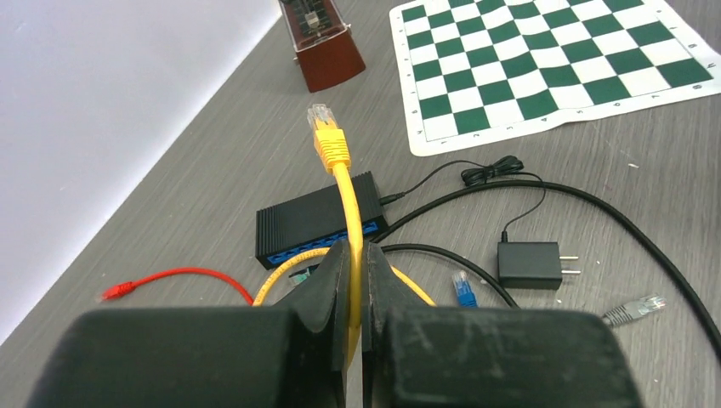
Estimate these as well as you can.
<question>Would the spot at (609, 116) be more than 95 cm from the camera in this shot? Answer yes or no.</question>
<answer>No</answer>
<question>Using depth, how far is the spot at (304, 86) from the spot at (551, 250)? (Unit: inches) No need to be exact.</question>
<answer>~17 in</answer>
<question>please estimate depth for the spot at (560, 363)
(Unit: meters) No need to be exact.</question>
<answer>~0.03 m</answer>
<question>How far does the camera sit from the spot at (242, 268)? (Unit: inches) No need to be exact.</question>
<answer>~16 in</answer>
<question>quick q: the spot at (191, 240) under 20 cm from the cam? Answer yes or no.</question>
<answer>No</answer>
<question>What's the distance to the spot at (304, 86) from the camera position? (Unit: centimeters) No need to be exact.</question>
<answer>~57 cm</answer>
